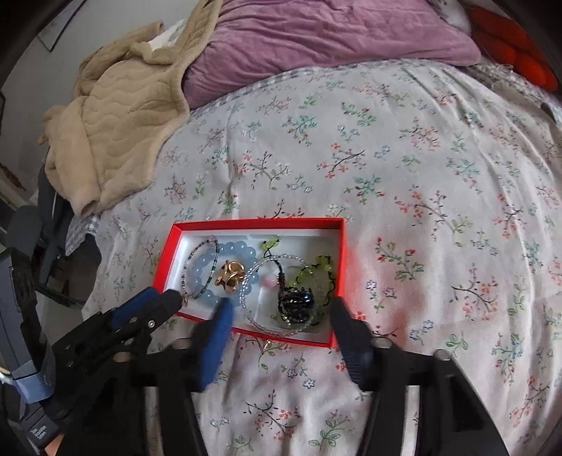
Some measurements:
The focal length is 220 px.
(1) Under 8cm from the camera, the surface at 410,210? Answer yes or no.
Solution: No.
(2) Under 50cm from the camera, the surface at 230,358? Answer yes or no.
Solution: Yes.
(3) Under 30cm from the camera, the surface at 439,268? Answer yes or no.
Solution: Yes.
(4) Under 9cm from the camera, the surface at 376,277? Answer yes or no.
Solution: No.
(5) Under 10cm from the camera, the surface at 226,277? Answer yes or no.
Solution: No.
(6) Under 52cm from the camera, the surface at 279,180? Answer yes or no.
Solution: Yes.
